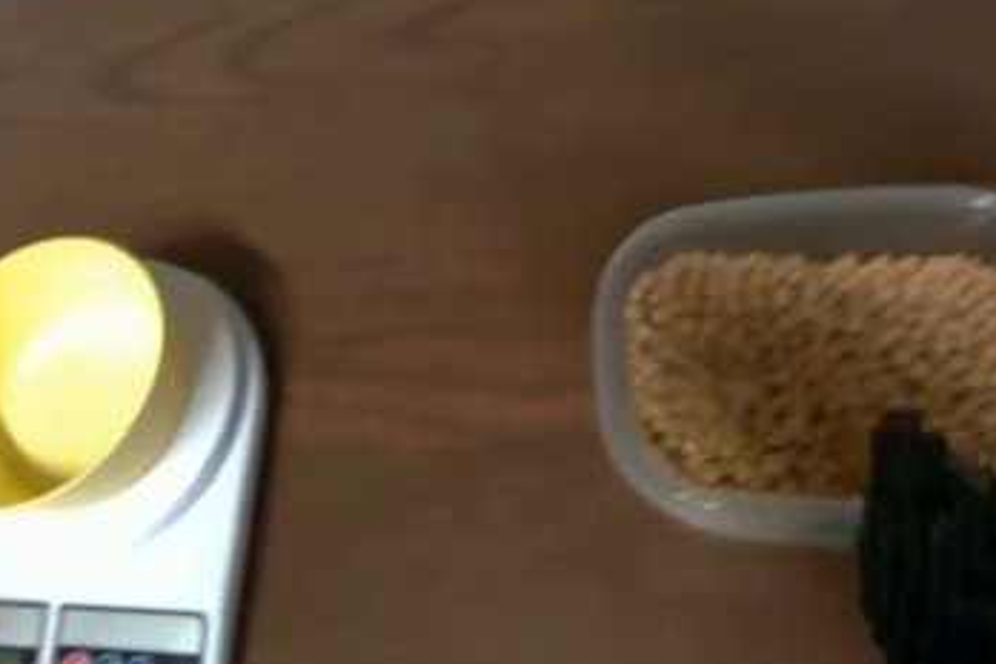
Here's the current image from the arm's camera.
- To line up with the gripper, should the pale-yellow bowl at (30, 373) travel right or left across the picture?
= right
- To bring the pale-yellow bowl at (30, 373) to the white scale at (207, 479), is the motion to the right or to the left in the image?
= right
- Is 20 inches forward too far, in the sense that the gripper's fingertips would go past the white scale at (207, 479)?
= Yes.
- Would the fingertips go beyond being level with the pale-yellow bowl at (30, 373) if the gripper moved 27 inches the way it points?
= Yes.
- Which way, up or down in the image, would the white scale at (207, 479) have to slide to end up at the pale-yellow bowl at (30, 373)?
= up
